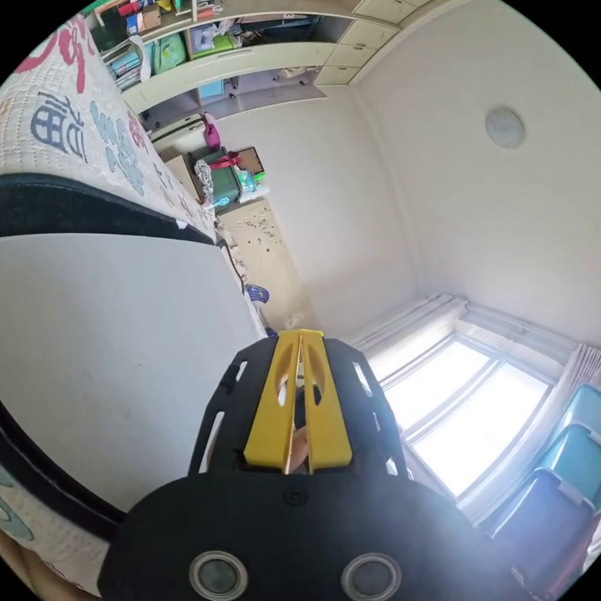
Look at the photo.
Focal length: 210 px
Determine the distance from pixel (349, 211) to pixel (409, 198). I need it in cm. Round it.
92 centimetres

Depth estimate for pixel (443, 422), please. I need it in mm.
1608 millimetres

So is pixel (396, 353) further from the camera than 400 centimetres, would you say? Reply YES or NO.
NO

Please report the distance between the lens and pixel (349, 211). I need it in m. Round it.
2.76 metres

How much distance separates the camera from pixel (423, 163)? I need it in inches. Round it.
82 inches

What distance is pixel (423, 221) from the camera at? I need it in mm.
2642 millimetres

